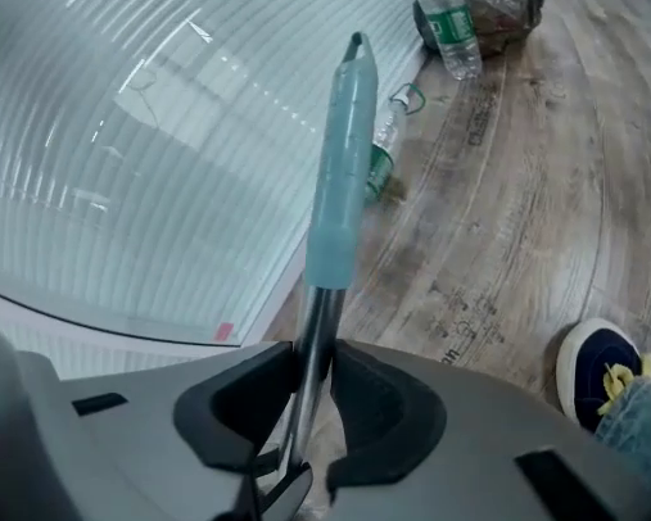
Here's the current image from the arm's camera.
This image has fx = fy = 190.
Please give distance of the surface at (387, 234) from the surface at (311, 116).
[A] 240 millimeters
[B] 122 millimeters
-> [A]
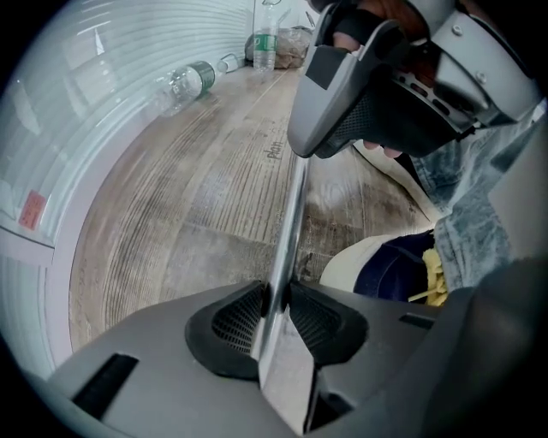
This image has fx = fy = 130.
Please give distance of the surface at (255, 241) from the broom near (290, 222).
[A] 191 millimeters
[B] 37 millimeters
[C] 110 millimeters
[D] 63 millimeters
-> [B]
